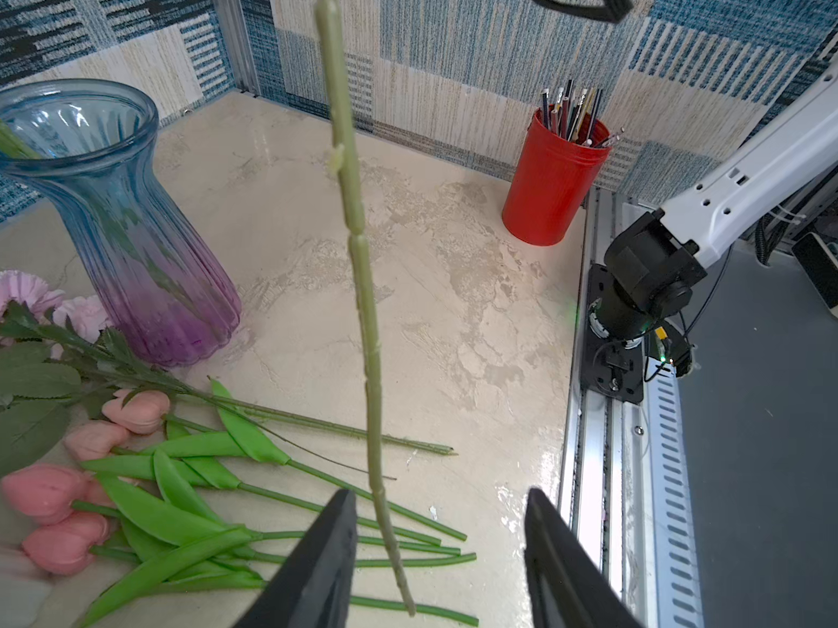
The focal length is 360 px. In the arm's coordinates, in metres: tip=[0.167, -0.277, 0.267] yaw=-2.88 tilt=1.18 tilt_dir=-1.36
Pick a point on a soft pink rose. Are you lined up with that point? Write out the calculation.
Soft pink rose: pixel (137, 416)
Spot straight below the gripper: (408, 591)
Offset right in the picture ≈ -0.234 m
Offset up in the picture ≈ 0.107 m
Picture right, in the arm's axes = (cos(yaw), sin(yaw)) = (cos(-2.88), sin(-2.88)) = (-0.966, -0.259)
Picture up, in the arm's axes = (-sin(yaw), cos(yaw)) = (0.259, -0.966)
Move = offset right · picture right + offset up · picture up = -0.234 · (-0.966, -0.259) + 0.107 · (0.259, -0.966) = (0.254, -0.043) m
Target = tip + move = (0.167, -0.277) + (0.254, -0.043) = (0.421, -0.320) m
Distance to move = √(0.254² + (-0.043)²) = 0.258 m
Lined up (within 0.02 m)? 0.258 ≥ 0.02, so no
